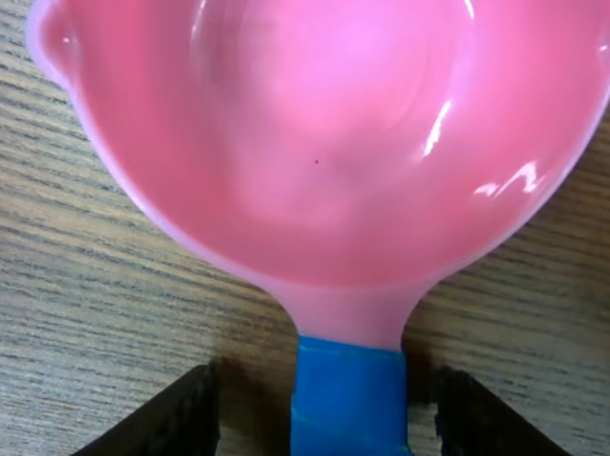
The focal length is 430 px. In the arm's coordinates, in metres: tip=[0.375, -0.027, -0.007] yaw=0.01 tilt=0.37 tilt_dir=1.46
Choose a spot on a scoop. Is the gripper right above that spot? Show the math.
Scoop: pixel (340, 138)
Going straight down, the gripper lands at: (334, 390)
Offset right in the picture: about 0.001 m
Offset up in the picture: about 0.055 m
Picture right, in the arm's axes = (cos(yaw), sin(yaw)) = (cos(0.01), sin(0.01)) = (1.000, 0.010)
Picture up, in the arm's axes = (-sin(yaw), cos(yaw)) = (-0.010, 1.000)
Move = offset right * picture right + offset up * picture up = 0.001 * (1.000, 0.010) + 0.055 * (-0.010, 1.000) = (0.000, 0.055) m
Target = tip + move = (0.375, -0.027) + (0.000, 0.055) = (0.375, 0.028) m
Length of the move = sqrt(0.000^2 + 0.055^2) = 0.055 m
Lined up (within 0.02 m)? 0.055 >= 0.02, so no
